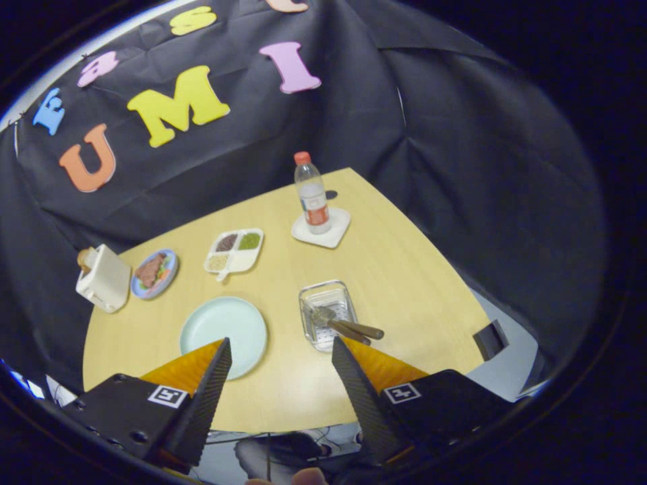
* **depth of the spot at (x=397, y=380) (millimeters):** 79
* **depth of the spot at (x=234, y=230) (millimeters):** 646
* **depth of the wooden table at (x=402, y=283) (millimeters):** 414
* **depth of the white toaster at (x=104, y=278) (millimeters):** 375
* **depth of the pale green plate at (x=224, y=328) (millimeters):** 377
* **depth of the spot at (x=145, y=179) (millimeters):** 630
